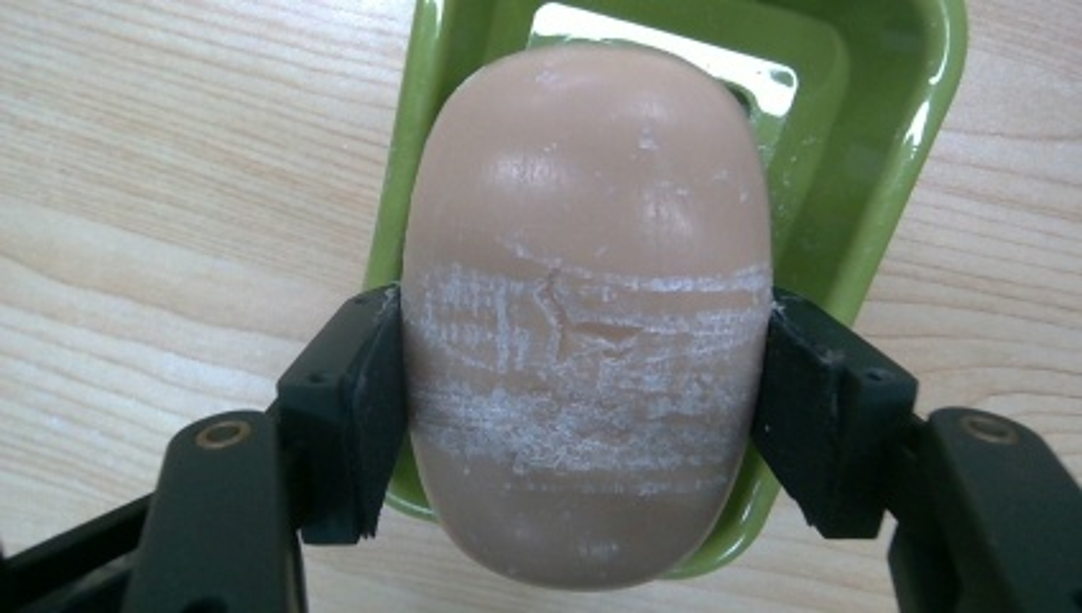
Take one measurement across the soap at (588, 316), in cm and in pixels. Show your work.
True size ≈ 5.2 cm
Opposite edges: (405, 303), (764, 329)
Size in pixels = √((764 − 405)² + (329 − 303)²) = 360 px
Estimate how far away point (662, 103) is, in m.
0.070
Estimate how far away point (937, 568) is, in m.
0.063
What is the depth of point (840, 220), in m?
0.109
